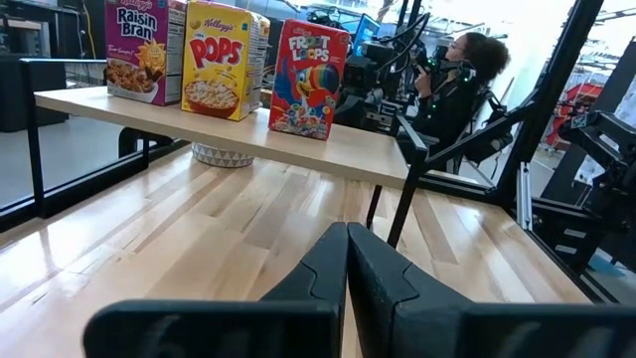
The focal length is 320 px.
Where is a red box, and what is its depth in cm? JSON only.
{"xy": [309, 77], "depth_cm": 37.0}
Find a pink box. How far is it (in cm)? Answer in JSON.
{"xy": [144, 45], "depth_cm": 36.5}
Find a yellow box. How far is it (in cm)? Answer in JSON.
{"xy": [224, 58], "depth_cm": 36.7}
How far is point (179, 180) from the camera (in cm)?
55.5
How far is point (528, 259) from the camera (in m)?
0.534
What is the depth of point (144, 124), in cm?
32.9
